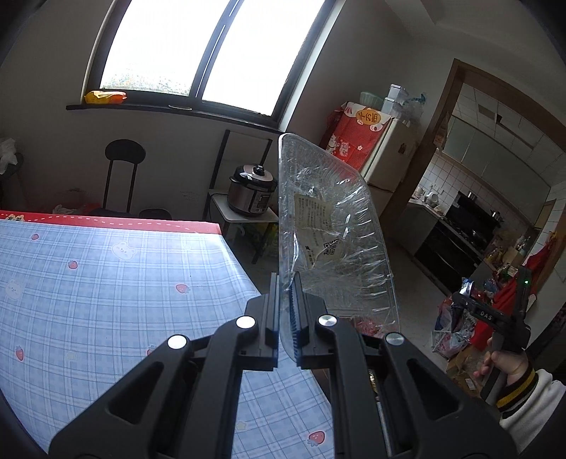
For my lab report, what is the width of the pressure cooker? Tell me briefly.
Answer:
I'd estimate 25.8 centimeters.
